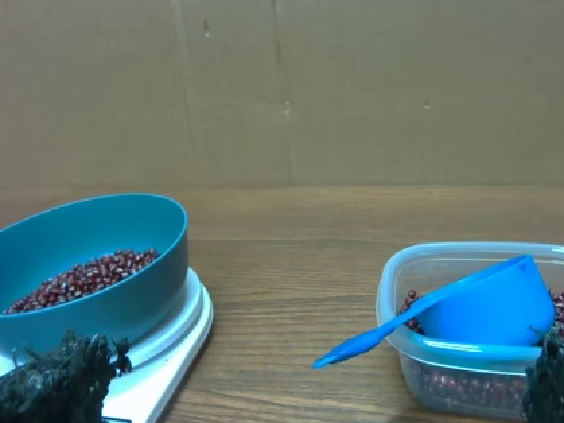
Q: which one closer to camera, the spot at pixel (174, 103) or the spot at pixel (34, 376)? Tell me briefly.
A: The spot at pixel (34, 376), I think.
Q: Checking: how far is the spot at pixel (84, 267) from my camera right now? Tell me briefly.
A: 405 mm, roughly.
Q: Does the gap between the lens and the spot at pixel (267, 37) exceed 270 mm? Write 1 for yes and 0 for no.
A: 1
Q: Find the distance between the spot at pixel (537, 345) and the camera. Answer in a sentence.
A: I'd estimate 240 mm.
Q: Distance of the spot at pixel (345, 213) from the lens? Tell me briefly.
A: 555 mm.
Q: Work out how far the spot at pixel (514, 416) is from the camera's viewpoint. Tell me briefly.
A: Approximately 262 mm.
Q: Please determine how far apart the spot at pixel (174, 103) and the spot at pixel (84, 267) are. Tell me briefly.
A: Somewhere around 326 mm.
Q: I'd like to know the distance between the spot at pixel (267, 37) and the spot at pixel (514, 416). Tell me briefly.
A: 506 mm or so.
